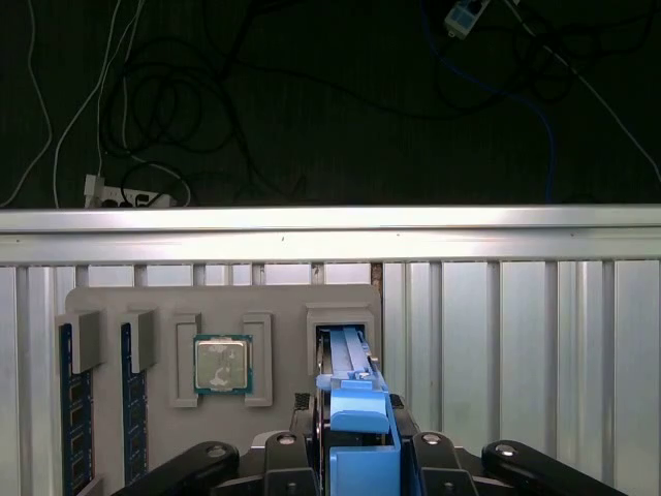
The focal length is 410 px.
- how wide would u say the processor chip is
[a] 0.078 m
[b] 0.008 m
[c] 0.017 m
[d] 0.036 m
- [d]
- which of the disk and the gray tray does the camera see from farther away
[a] the disk
[b] the gray tray
- [b]
